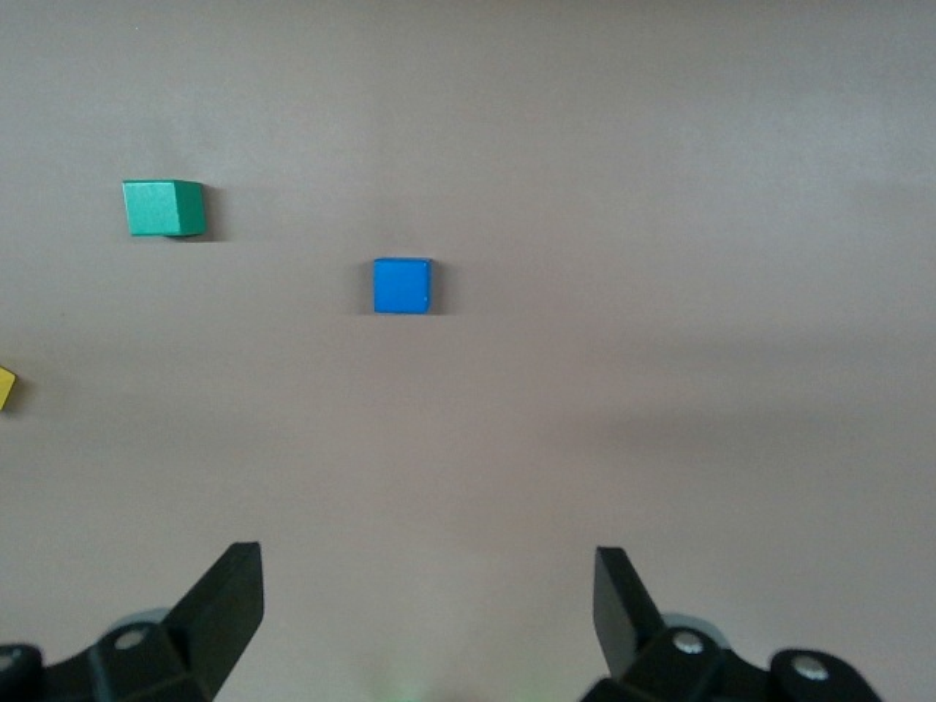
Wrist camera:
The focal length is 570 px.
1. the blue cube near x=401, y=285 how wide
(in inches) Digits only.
2.2
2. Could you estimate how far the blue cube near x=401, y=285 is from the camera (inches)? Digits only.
21.0
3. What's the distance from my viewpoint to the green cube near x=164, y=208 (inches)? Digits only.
20.1
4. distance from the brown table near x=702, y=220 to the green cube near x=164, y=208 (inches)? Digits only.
20.0
